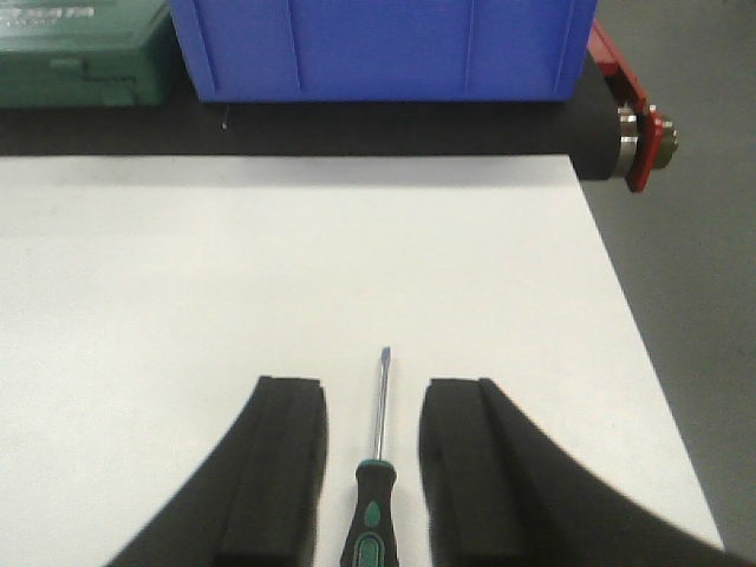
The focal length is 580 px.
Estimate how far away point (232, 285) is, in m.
0.52
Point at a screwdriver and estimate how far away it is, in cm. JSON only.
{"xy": [371, 542], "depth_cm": 32.2}
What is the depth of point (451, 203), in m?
0.60
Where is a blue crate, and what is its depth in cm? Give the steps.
Pixel: (251, 50)
Edges: (183, 50), (585, 50)
Size in the image = 585 - 183 = 402 px
Real size ≈ 44.1 cm
Distance from the camera = focal length × real size / size in the image = 580 × 44.1 / 402 = 63.6 cm
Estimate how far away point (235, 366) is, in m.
0.45
